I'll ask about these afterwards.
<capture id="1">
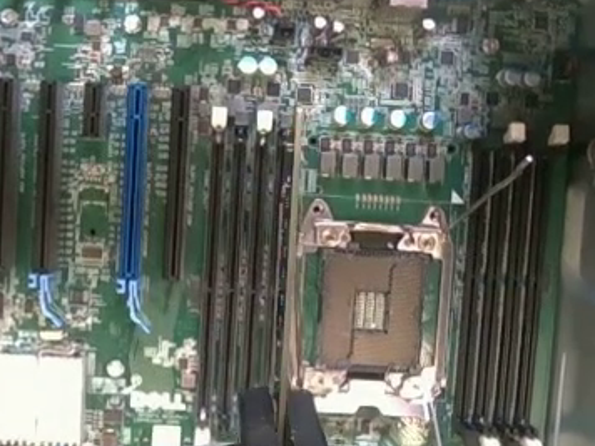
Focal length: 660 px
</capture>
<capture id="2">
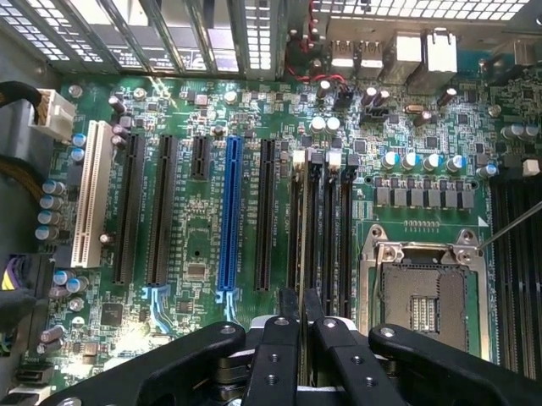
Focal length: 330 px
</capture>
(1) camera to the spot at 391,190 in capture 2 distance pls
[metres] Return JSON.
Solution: {"answer_m": 0.20}
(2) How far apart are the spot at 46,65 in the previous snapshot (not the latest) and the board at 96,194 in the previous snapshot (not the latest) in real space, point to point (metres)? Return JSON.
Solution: {"answer_m": 0.06}
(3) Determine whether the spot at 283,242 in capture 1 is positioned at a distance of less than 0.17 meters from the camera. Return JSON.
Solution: {"answer": false}
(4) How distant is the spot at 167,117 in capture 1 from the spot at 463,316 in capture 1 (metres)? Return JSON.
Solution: {"answer_m": 0.17}
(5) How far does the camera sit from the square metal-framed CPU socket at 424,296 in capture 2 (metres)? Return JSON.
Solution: {"answer_m": 0.19}
